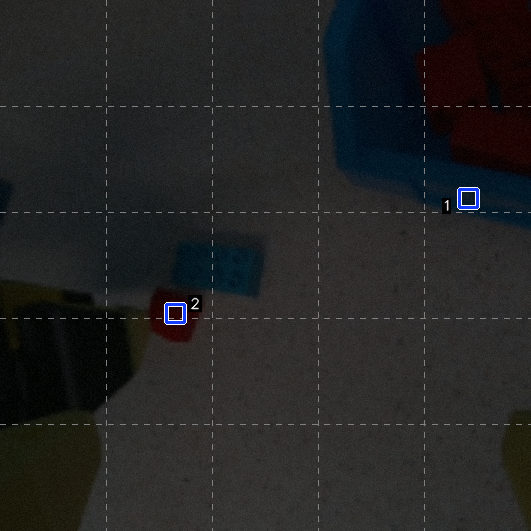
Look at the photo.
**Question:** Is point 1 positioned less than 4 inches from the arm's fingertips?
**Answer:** no

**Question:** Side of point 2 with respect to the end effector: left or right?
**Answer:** left

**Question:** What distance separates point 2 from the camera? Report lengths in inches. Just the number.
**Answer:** 12.1

